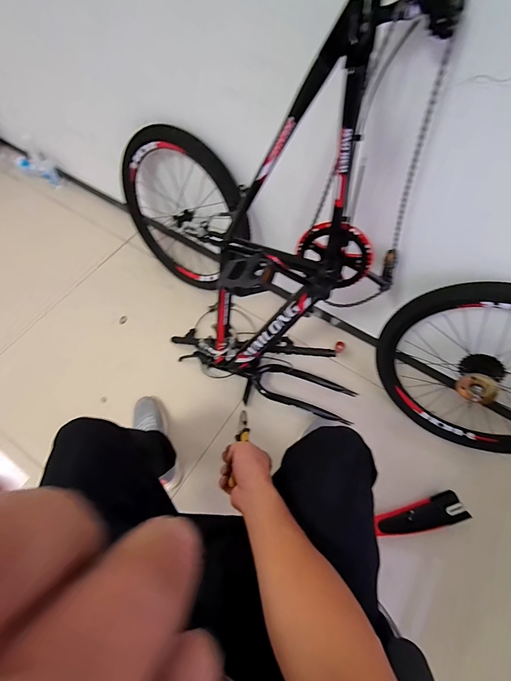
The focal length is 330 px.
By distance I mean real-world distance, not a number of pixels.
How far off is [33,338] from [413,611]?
1.434 meters

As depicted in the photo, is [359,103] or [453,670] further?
[453,670]

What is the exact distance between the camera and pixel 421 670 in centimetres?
33.8

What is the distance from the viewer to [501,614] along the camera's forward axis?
0.838 metres

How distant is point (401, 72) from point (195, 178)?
617mm

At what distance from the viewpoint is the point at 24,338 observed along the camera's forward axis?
46.59 inches

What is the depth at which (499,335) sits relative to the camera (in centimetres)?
80.2

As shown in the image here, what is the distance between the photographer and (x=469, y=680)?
2.617 ft

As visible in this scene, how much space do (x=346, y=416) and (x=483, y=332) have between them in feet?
1.562

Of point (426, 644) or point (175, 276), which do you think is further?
point (175, 276)

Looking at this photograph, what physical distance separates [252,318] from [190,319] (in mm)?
233

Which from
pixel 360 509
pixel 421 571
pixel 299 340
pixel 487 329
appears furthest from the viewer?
pixel 299 340

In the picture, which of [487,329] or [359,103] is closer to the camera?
[359,103]

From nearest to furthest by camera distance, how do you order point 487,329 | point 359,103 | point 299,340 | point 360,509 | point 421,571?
point 360,509
point 359,103
point 487,329
point 421,571
point 299,340

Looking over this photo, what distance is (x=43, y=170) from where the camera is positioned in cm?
153.4

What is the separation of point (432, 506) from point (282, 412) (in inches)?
19.49

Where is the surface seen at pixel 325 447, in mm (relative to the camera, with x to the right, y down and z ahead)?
(114, 175, 546)

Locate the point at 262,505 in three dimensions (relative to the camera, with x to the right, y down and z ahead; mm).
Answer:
(9, 221, 447)

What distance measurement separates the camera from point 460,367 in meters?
0.923

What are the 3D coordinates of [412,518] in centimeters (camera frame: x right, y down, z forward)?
(44.1, 49.9, 94.1)

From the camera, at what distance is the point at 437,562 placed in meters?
0.906

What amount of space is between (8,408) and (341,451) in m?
1.205

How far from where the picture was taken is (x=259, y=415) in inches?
42.68
